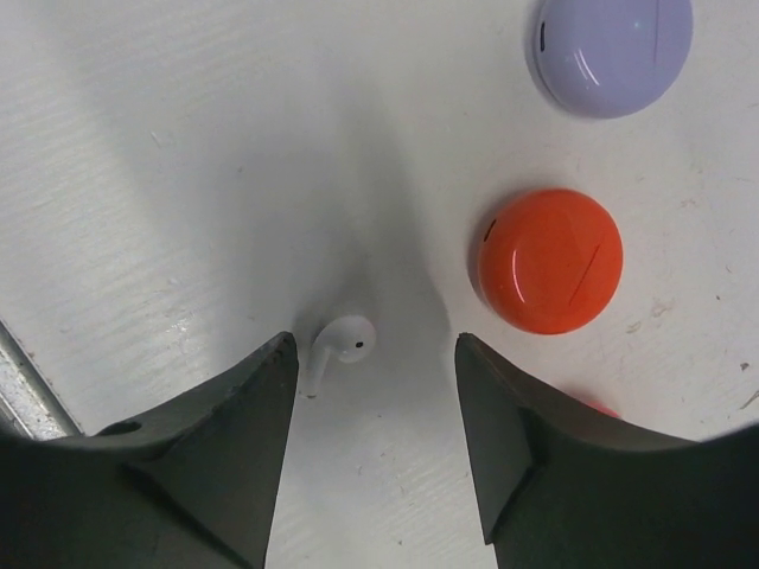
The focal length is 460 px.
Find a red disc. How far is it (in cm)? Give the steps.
Position in the image: (549, 261)
Endpoints: (517, 328), (584, 194)
Span in pixels = sqrt((584 - 517)^2 + (328 - 194)^2) = 150 px
Physical span ≈ 4.8 cm
Distance from the camera = focal length * physical span / span in pixels = 460 * 4.8 / 150 = 14.7 cm
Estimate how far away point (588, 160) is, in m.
0.164
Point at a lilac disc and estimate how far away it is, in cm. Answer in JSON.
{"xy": [611, 53], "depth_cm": 13.9}
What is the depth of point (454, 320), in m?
0.164
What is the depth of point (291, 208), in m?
0.145
